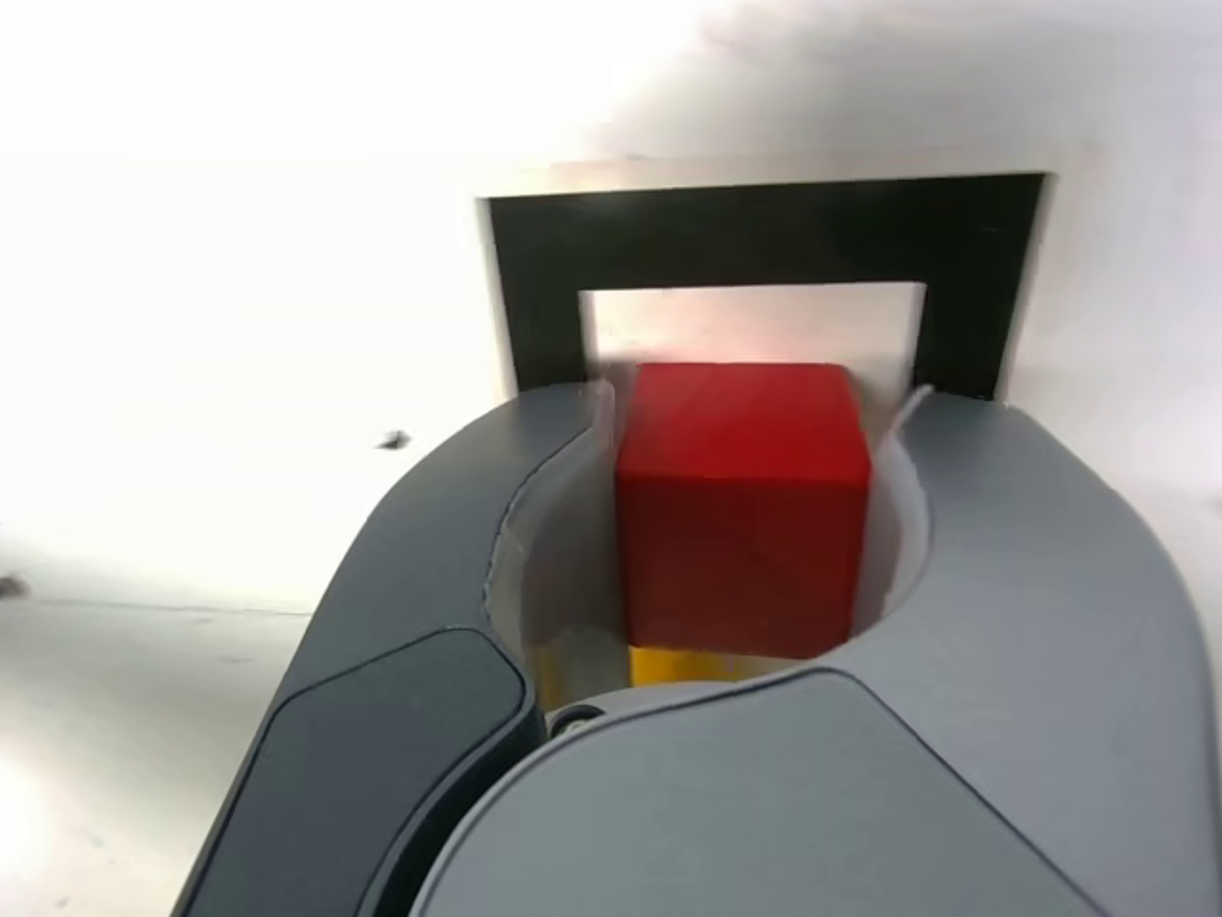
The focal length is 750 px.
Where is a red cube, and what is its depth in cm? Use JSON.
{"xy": [745, 457], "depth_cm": 11.7}
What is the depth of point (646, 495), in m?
0.117
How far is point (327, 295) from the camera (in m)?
0.151
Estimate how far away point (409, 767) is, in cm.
6.4
